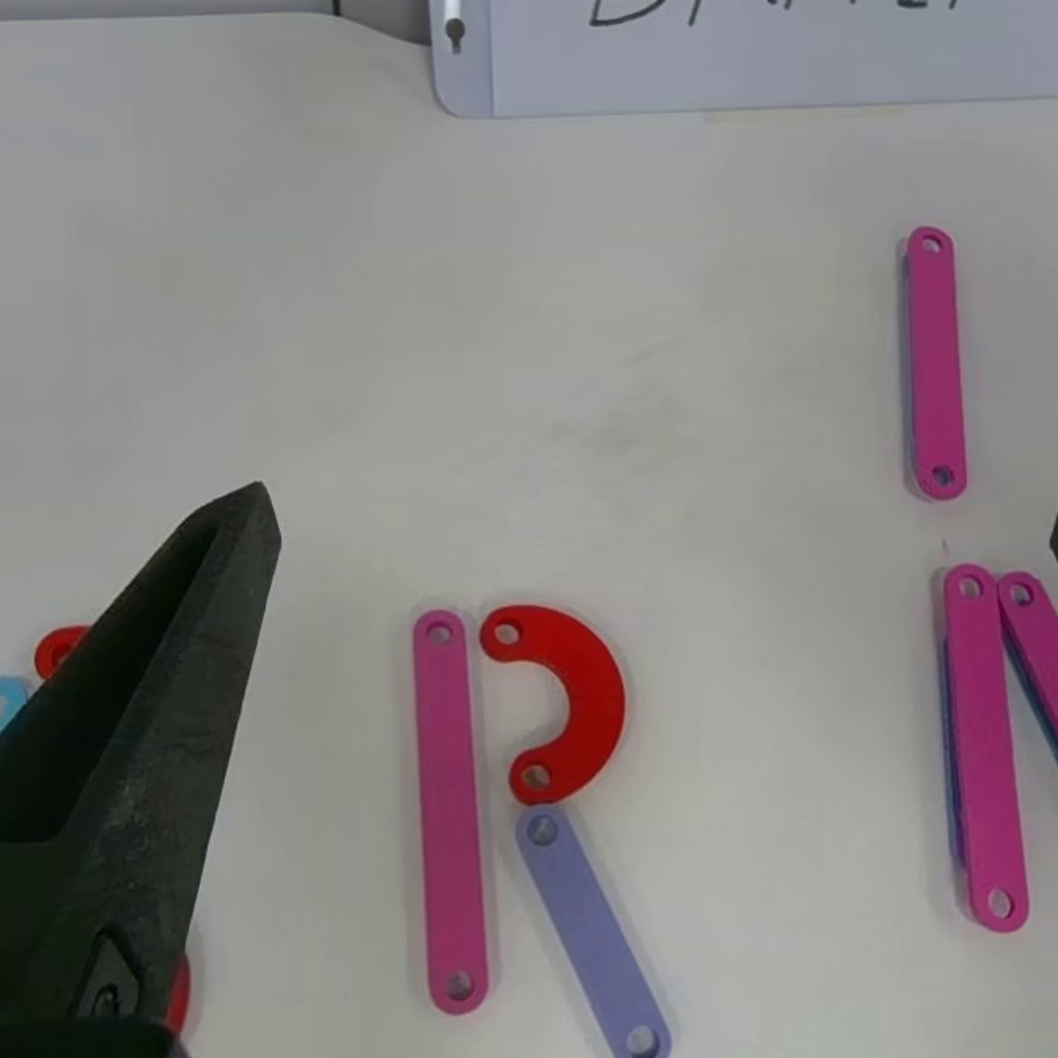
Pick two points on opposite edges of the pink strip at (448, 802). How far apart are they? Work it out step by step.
True size ≈ 12.9 cm
Endpoints: (439, 610), (459, 1012)
Apparent size = √((459 − 439)² + (1012 − 610)²) = 402 px
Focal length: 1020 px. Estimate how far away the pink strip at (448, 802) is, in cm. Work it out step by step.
Depth = focal length × true size / apparent size = 1020 × 12.9 / 402 = 32.7 cm
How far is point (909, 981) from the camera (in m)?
0.331
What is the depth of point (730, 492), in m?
0.394
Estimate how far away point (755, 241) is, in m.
0.447
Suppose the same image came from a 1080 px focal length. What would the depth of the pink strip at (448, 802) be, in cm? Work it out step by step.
Depth = focal length × true size / apparent size = 1080 × 12.9 / 402 = 34.7 cm
